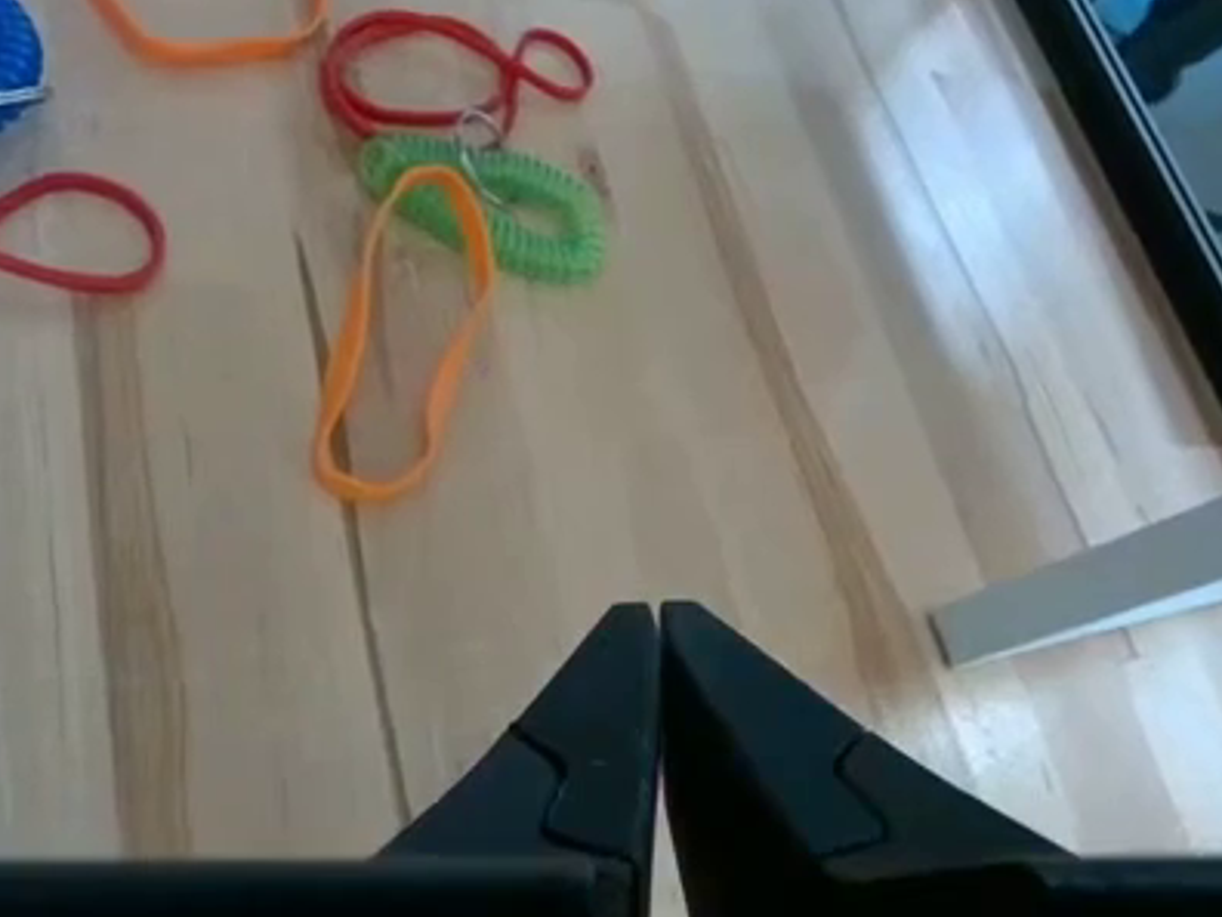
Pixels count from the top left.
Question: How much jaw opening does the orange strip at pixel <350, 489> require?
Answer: About 28mm, judging by the image.

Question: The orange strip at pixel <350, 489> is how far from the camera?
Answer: The depth is 190mm.

